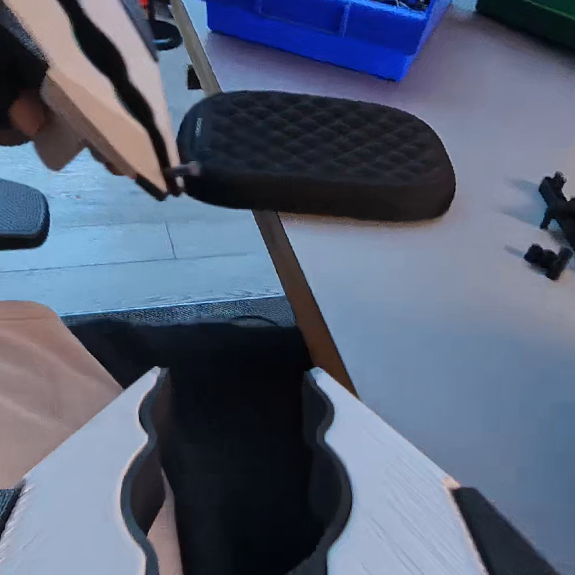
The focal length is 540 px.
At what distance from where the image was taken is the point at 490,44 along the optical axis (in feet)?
2.12

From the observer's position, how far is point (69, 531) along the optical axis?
0.243ft

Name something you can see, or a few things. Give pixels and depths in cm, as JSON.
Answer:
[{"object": "table", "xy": [469, 340], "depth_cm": 29.0}]

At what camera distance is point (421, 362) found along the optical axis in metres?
0.27

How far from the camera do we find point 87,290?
1.33 meters

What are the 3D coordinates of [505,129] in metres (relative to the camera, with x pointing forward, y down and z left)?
(0.494, -0.111, -0.169)

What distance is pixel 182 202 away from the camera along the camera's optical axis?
1686 millimetres

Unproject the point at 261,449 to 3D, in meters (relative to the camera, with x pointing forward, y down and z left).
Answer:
(0.279, 0.090, 0.015)

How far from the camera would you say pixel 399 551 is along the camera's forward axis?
0.07 m

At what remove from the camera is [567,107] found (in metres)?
0.55

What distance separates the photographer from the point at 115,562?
6.9cm
